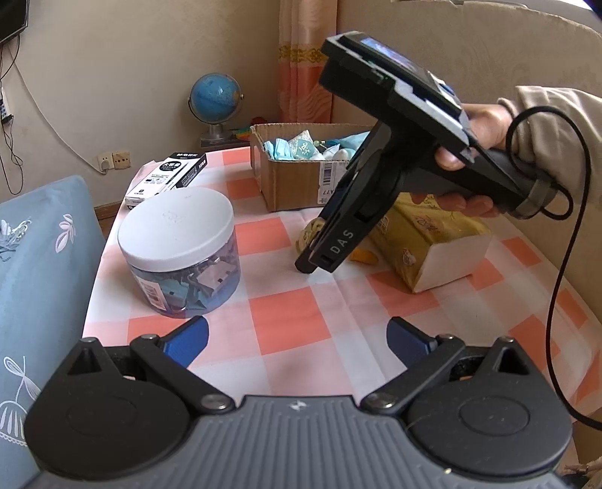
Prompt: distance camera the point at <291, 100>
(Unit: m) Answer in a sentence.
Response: Along the camera's viewing axis, the point at <291, 100> is 0.867 metres out.

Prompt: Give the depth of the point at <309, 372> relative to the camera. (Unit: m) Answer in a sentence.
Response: The distance from the camera to the point at <309, 372> is 0.188 metres.

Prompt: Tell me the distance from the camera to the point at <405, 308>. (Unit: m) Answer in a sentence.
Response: The picture puts the point at <405, 308> at a depth of 0.233 metres.

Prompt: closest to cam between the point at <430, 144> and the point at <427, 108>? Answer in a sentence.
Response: Of the point at <430, 144> and the point at <427, 108>, the lower depth value goes to the point at <427, 108>.

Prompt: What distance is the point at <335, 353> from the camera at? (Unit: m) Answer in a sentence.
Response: The distance from the camera to the point at <335, 353> comes out to 0.200 metres.

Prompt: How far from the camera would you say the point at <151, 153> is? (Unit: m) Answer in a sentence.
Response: In camera coordinates, the point at <151, 153> has a depth of 1.137 metres.

